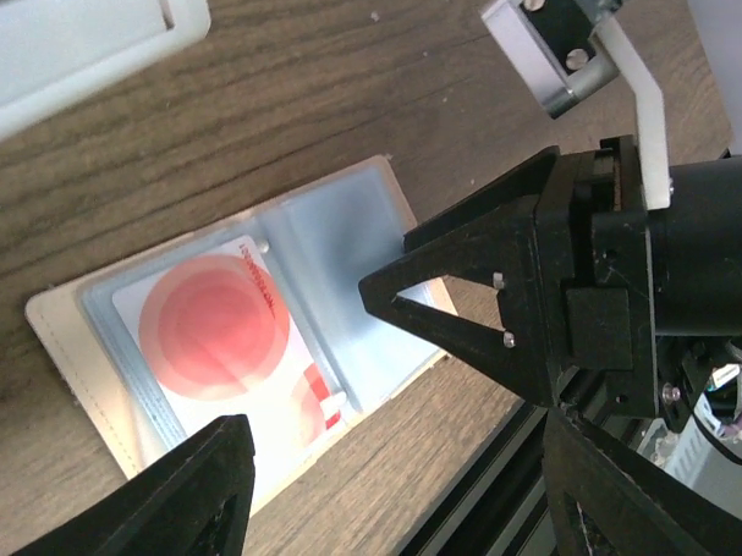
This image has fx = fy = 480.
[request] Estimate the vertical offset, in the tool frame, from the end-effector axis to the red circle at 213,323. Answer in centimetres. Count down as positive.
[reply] 2.1
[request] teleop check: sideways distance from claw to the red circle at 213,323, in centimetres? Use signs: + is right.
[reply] -6.8
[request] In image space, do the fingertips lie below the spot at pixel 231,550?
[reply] no
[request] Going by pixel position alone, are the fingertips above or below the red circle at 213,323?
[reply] below
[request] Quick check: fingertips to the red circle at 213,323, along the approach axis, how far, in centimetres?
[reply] 7.9
